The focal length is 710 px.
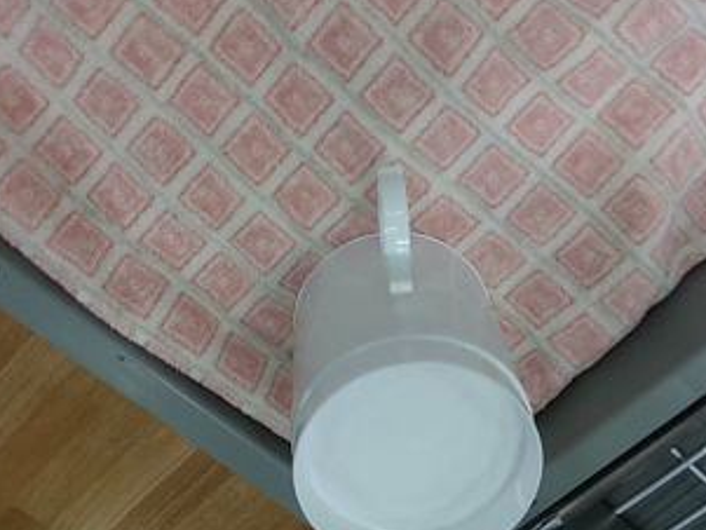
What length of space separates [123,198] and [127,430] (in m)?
0.203

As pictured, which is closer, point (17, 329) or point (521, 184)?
point (521, 184)

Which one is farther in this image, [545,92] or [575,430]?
[575,430]

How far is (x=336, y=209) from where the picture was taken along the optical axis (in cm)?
23.9

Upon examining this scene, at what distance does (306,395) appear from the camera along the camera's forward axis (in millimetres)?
189

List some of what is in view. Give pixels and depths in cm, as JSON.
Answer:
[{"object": "mug", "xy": [416, 409], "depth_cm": 18.6}, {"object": "towel", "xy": [209, 151], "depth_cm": 23.7}]

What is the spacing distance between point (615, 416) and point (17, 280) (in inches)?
8.03

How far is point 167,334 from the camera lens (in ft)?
0.798

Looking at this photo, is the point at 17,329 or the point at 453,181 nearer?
the point at 453,181

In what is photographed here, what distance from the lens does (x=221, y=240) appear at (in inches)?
9.70

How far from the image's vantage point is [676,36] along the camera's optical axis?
8.70 inches

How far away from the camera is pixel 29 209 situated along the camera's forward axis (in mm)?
229

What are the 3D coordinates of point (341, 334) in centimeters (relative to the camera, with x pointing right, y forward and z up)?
(-0.3, 19.8, -1.9)

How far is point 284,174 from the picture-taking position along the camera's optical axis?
9.35 inches

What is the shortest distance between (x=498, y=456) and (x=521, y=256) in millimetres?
81

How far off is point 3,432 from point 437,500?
0.302 meters

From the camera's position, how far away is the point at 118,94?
0.233 meters

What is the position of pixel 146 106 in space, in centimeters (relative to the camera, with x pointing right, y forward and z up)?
(-6.6, 23.3, 5.1)
